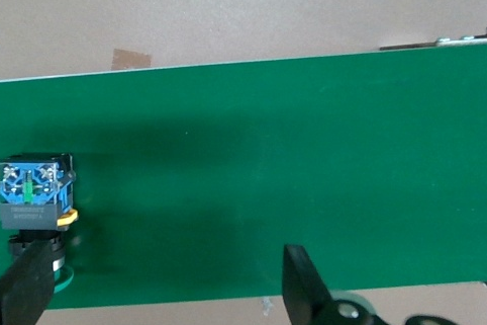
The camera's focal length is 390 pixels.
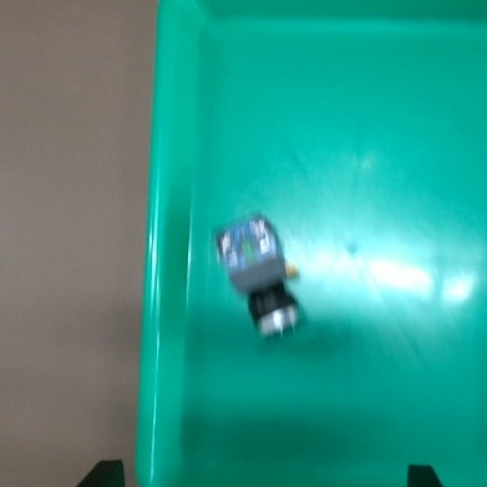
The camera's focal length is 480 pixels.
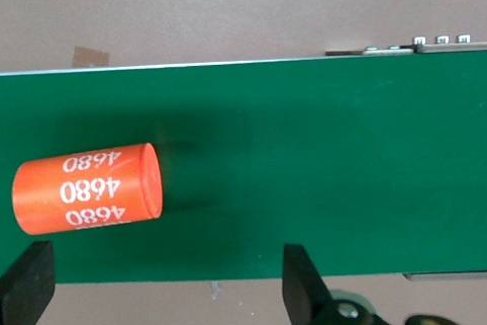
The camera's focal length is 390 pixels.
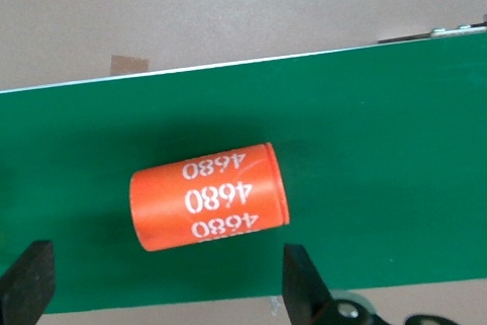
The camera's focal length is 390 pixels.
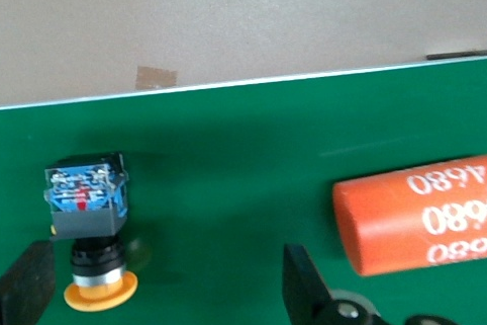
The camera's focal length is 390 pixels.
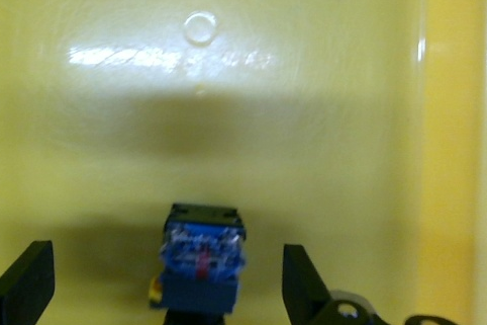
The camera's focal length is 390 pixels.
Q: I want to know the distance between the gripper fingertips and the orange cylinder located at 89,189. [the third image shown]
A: 2.3 inches, roughly.
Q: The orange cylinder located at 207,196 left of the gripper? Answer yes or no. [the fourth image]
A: No.
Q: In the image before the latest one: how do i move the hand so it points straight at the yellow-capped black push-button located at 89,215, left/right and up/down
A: Slide 1.6 inches left and 0.3 inches up.
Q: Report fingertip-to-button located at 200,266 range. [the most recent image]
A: Close to 0.6 inches.
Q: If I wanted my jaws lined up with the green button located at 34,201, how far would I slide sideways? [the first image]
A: Something like 3.0 inches left.
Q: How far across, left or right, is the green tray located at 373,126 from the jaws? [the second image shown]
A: My estimate is 2.3 inches right.
